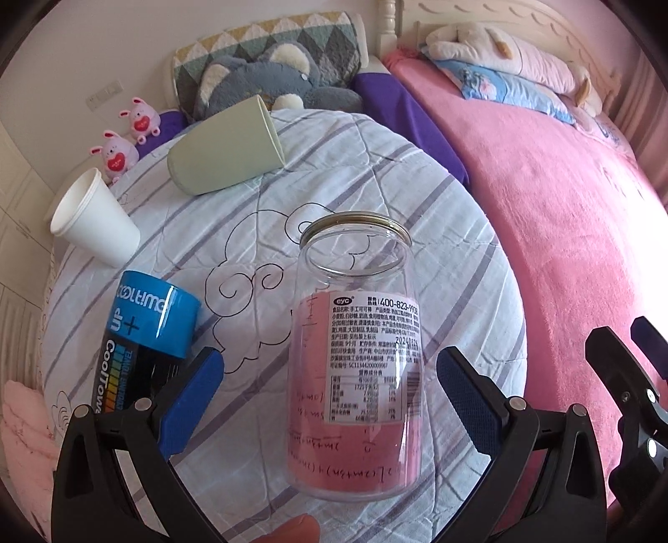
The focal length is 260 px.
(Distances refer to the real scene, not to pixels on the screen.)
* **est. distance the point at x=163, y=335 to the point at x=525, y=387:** 50.3 centimetres
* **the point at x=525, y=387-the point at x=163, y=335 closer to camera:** the point at x=163, y=335
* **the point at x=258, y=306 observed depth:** 17.8 centimetres
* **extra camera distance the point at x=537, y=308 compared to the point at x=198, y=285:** 13.1 centimetres
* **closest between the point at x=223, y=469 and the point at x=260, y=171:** the point at x=223, y=469
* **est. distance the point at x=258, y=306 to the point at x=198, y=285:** 5.9 centimetres
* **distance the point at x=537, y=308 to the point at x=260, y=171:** 44.9 centimetres
